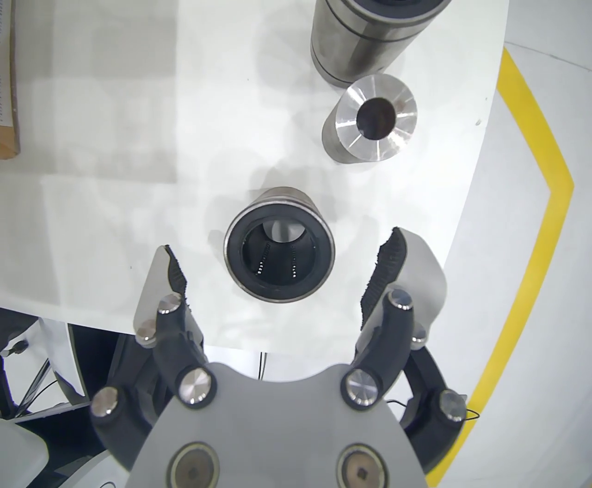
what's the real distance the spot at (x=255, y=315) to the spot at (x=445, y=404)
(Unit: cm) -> 14.8 centimetres.
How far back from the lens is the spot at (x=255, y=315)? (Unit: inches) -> 7.4 inches.
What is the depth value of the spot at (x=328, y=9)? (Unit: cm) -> 8.2 centimetres.
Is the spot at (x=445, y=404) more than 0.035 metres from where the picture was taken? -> Yes.
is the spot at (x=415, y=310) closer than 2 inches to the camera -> No.
